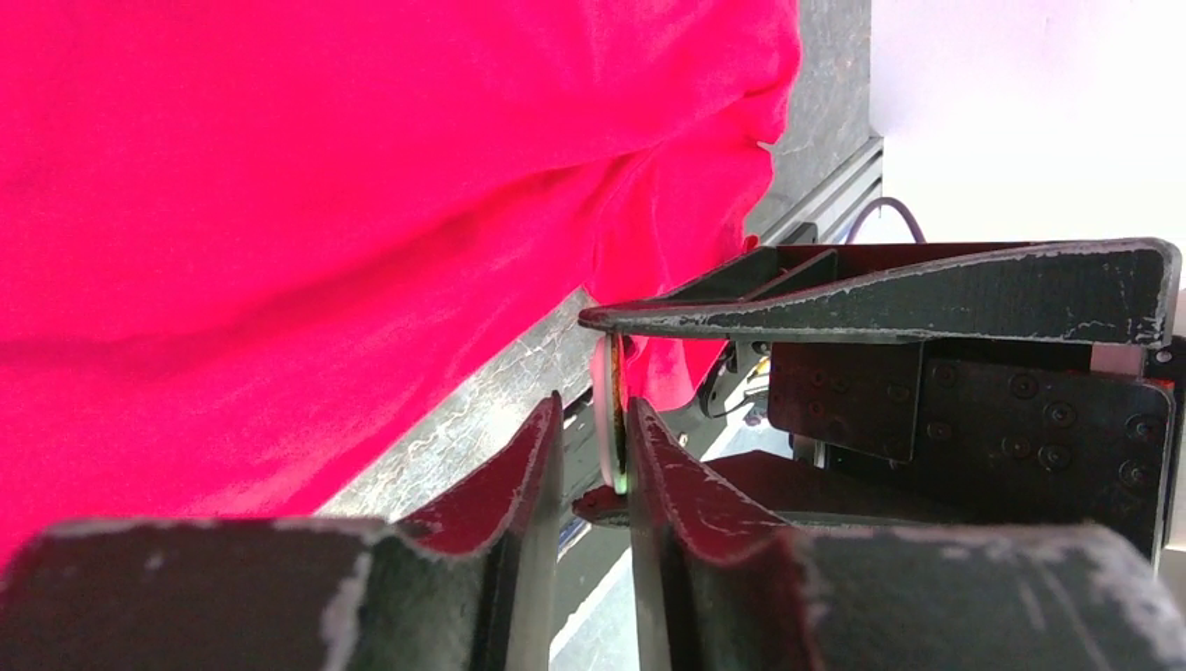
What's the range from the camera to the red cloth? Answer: 0.174 metres
